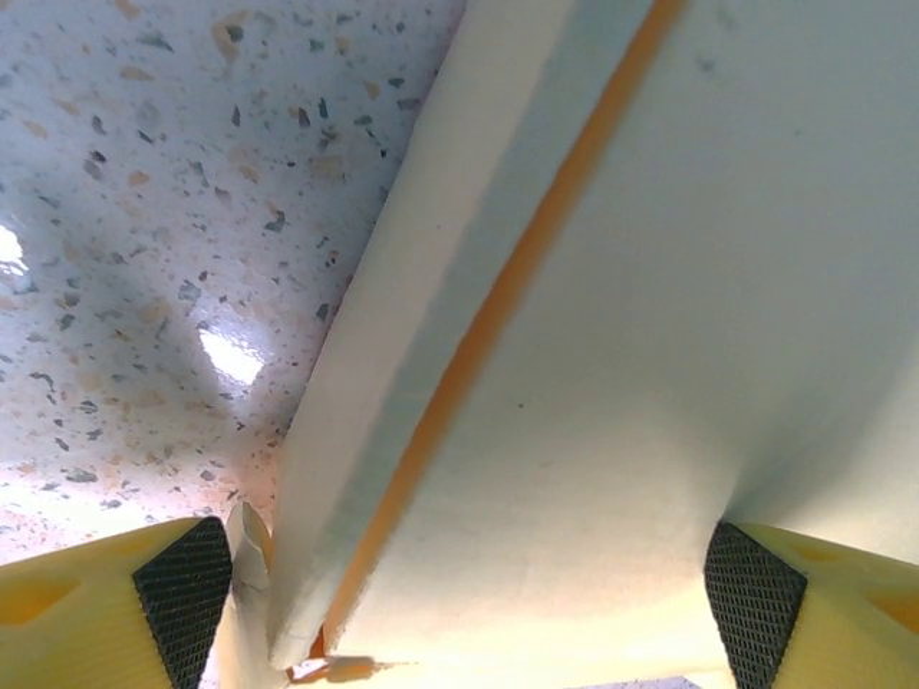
<question>To line the hand up with the orange strip seen at (576, 172), how far left or right, and how far up or down?
a) right 1.1 centimetres and up 6.3 centimetres
b) right 1.1 centimetres and down 6.3 centimetres</question>
<answer>a</answer>
